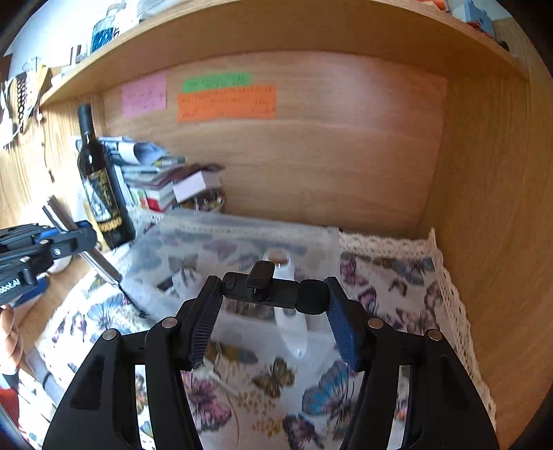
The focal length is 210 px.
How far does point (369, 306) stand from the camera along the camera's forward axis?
25.0 centimetres

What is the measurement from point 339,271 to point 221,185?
0.933ft

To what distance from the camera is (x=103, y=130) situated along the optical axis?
1.295 feet

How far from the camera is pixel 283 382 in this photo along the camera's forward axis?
0.174 metres

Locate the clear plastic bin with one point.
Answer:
[221, 249]

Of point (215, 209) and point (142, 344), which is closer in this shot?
point (142, 344)

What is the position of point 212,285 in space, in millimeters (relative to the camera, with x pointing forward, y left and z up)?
(106, 31, -29)

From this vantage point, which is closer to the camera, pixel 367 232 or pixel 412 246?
pixel 412 246

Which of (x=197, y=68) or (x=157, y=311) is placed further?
(x=197, y=68)

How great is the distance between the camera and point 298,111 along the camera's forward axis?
1.063 feet

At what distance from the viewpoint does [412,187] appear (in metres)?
0.340

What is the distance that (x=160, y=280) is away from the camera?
0.281 m

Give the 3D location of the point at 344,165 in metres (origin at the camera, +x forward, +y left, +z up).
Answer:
(0.359, -0.132, 0.115)

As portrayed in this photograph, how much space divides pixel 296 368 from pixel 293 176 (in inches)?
12.55

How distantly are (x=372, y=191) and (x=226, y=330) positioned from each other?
341 mm

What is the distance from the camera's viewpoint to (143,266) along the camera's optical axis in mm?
300

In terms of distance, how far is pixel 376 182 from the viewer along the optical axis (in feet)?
1.177

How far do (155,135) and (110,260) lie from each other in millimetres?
286
